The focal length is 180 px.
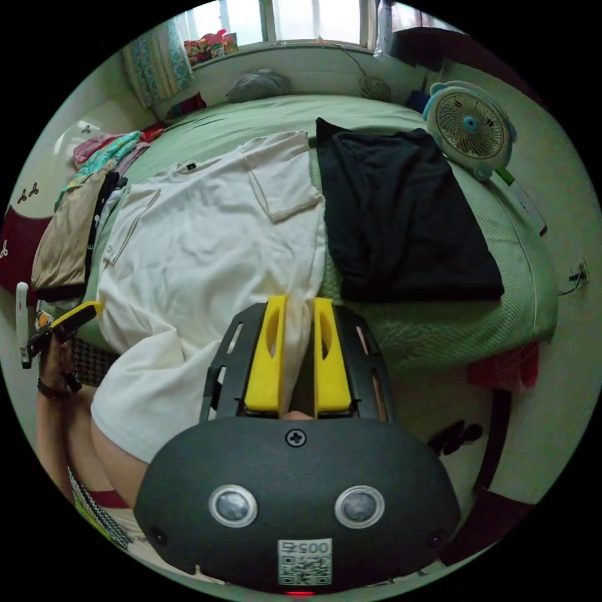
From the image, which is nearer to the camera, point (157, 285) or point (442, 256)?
point (442, 256)

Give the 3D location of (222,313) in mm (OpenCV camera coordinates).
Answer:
(-86, 11, 184)

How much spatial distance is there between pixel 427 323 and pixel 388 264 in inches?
3.57

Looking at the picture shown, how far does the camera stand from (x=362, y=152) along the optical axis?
0.241 metres

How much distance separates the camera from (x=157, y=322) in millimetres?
186

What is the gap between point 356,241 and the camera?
18.0 cm

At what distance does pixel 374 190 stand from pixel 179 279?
0.961ft

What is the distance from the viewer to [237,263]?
19.6 cm

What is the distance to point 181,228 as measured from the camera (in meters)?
0.234

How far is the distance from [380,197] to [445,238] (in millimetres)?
106

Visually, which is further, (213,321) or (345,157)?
(345,157)

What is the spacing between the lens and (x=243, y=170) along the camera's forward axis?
259 millimetres

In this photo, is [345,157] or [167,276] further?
[345,157]

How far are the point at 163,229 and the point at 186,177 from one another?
0.149 m

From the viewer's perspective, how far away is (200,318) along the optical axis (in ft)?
0.606

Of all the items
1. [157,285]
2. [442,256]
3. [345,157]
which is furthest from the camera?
[345,157]

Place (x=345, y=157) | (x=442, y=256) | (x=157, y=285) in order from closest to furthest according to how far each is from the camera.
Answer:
(x=442, y=256), (x=157, y=285), (x=345, y=157)

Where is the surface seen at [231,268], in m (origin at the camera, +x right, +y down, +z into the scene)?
(-0.081, -0.041, 0.195)

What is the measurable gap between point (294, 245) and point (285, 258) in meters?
0.019

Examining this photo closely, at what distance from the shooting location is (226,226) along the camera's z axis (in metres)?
0.225

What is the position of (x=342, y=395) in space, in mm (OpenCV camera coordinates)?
(17, 36, 63)

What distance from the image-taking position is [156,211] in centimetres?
25.1

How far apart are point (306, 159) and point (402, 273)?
0.254m
